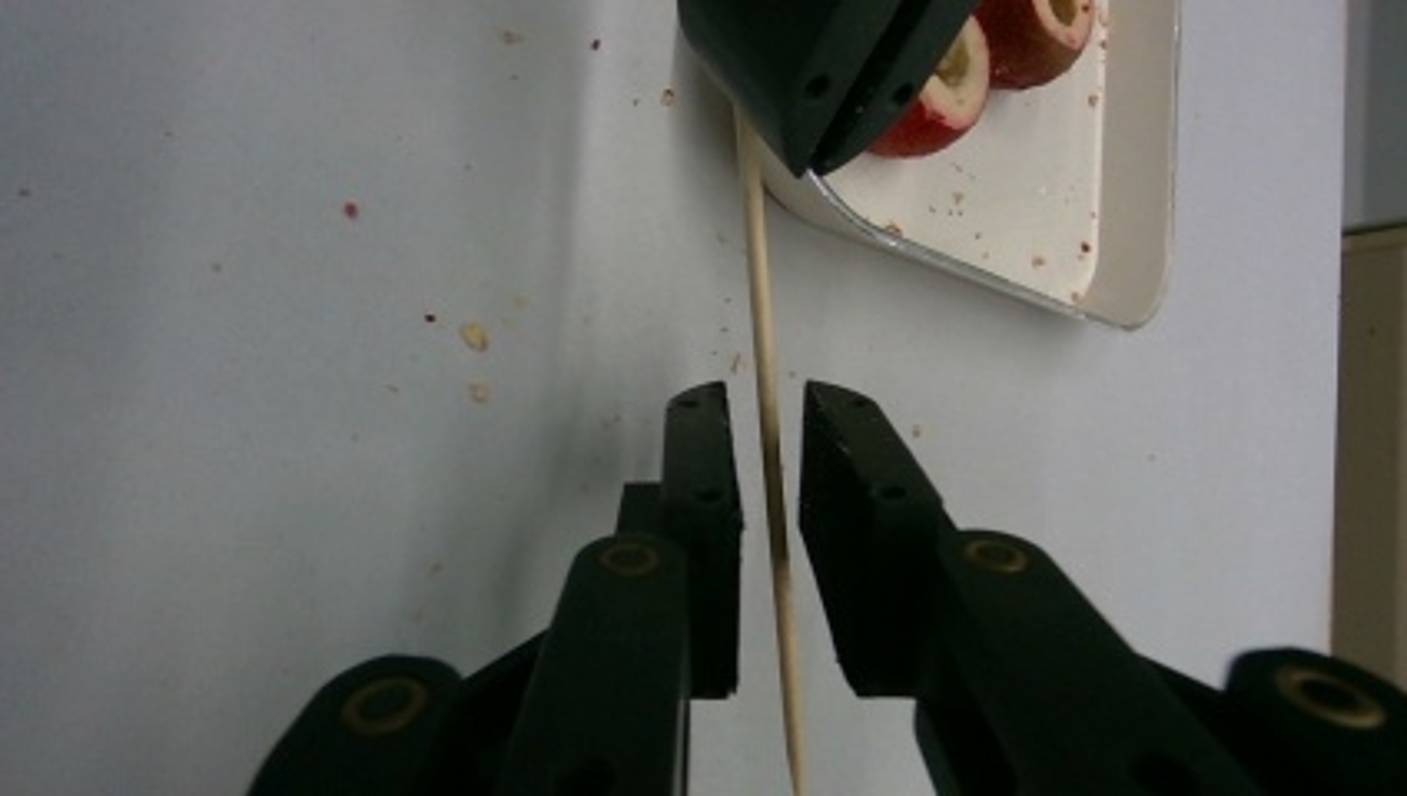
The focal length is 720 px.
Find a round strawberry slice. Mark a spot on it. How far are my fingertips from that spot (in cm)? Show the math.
Where the fingertips would meet: at (758, 452), depth ~ 11.2 cm
Round strawberry slice: at (944, 111), depth ~ 13.5 cm
Forward = object depth - fingertip depth = 13.5 - 11.2 = 2.3 cm
Right of the fingertips ~ 3.7 cm
Down from the fingertips ~ -6.3 cm
Total distance = sqrt(forward**2 + right**2 + down**2) = sqrt(2.3**2 + 3.7**2 + (-6.3)**2) = 7.7 cm
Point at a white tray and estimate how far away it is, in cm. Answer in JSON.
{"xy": [1033, 210], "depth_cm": 18.9}
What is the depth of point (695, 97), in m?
0.129
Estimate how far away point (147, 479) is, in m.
0.082
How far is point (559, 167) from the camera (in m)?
0.113
